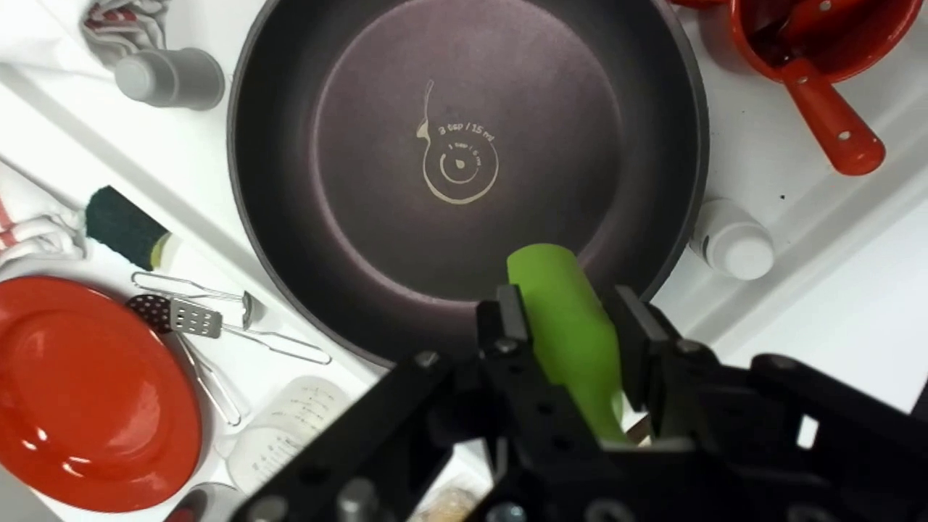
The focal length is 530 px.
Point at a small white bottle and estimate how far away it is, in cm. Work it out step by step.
Pixel: (736, 247)
Endpoints: (709, 266), (753, 218)
Apparent size = √((753 − 709)² + (266 − 218)²) = 65 px
Physical size ≈ 4.1 cm
Depth = focal length × physical size ÷ apparent size = 530 × 4.1 ÷ 65 = 33.4 cm
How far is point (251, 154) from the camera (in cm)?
37.2
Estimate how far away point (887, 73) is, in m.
0.34
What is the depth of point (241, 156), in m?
0.36
